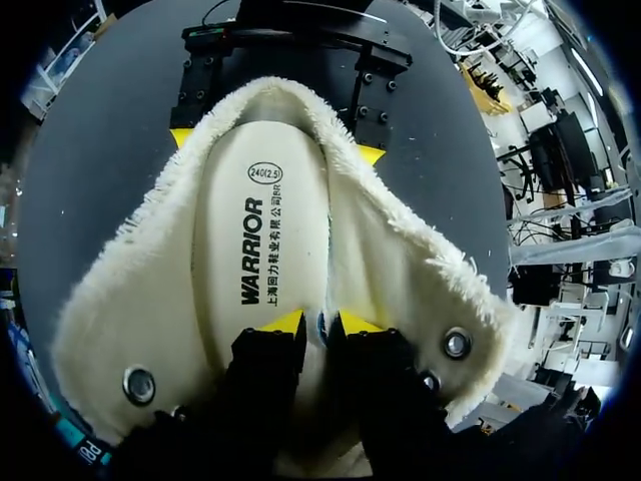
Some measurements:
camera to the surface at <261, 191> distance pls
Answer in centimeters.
~9.8 cm
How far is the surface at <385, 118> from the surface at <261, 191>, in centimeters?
~7.5 cm
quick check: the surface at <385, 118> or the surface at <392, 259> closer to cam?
the surface at <392, 259>
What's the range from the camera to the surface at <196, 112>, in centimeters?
~8.2 cm
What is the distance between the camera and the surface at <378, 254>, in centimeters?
~8.2 cm
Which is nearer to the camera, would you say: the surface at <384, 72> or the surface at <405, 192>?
the surface at <384, 72>
